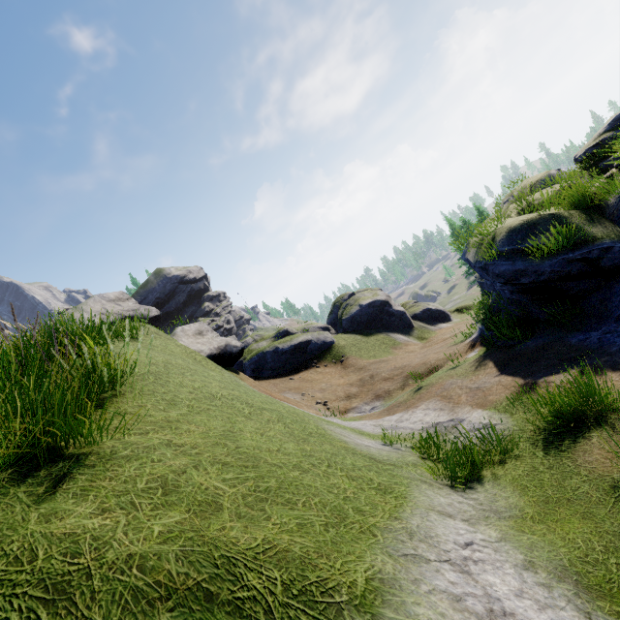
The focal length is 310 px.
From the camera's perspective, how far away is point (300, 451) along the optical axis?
4125 millimetres

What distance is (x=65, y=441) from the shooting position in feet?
9.10

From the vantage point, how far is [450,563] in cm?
288

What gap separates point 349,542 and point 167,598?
56.9 inches

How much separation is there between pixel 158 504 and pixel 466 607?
2525mm

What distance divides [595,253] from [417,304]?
22935mm

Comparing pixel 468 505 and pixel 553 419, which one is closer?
pixel 468 505

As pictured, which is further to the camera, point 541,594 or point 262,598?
point 541,594

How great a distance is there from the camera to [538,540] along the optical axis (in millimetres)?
3477

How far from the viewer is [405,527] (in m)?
3.18

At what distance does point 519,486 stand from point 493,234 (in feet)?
22.4

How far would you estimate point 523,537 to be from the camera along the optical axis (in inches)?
139

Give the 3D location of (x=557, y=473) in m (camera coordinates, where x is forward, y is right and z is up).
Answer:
(4.49, 3.58, -2.36)

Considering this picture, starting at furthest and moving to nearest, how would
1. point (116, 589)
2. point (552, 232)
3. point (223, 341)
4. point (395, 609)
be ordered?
point (223, 341), point (552, 232), point (395, 609), point (116, 589)

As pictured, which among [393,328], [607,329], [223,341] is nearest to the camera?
[607,329]

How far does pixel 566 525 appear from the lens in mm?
3697

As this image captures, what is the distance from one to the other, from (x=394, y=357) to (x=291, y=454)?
16032 millimetres

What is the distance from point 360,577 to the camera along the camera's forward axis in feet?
7.61

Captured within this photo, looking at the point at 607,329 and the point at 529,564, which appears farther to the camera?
the point at 607,329

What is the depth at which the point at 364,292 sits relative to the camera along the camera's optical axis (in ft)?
89.0

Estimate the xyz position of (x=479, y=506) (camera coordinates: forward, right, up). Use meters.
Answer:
(4.21, 2.30, -2.67)

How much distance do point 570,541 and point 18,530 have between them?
17.0 ft

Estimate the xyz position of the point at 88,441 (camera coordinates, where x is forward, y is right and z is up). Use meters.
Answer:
(2.90, -2.07, -1.23)
